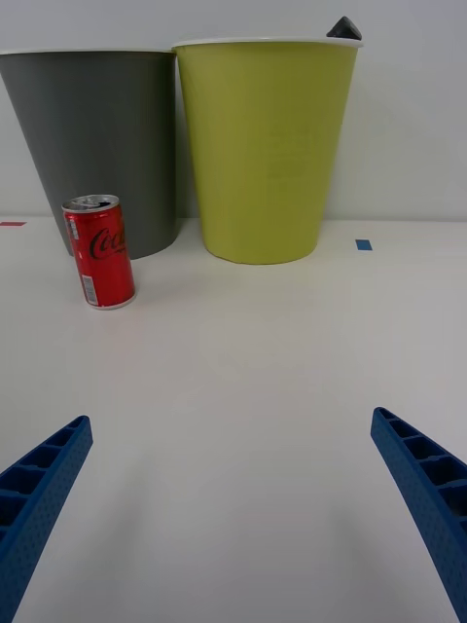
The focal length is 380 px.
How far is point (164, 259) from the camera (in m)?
0.496
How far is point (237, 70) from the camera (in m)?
0.353
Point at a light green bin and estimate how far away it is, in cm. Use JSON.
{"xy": [266, 146], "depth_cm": 39.3}
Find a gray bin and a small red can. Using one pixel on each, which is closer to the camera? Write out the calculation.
Gray bin: at (103, 146), depth ≈ 41.3 cm
Small red can: at (98, 250), depth ≈ 35.5 cm
Depths: 35.5 < 41.3
Answer: small red can
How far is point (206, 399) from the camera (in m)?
0.282
